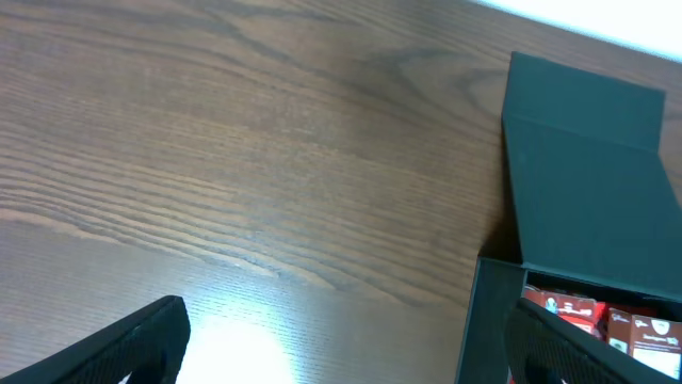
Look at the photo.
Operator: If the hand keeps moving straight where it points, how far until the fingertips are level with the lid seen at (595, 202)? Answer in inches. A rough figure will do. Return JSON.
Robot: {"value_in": 10}
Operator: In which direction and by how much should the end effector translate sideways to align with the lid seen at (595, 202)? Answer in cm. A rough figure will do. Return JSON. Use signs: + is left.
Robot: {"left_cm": -26}
